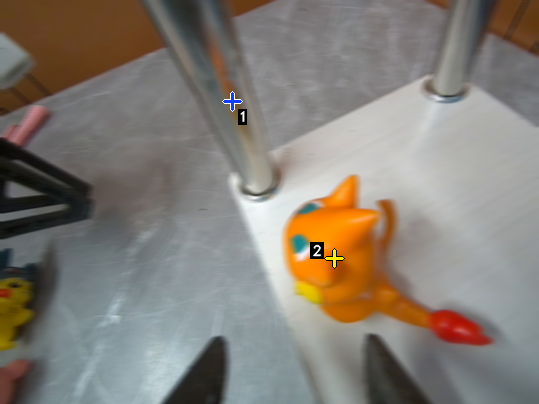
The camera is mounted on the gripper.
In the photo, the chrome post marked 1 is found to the left of the gripper.
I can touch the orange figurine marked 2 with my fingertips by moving 0.6 in to the right, 1.3 in up and 0.3 in forward.
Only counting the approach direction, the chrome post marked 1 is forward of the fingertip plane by 2.6 in.
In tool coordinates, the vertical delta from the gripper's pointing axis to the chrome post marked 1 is 2.9 in up.
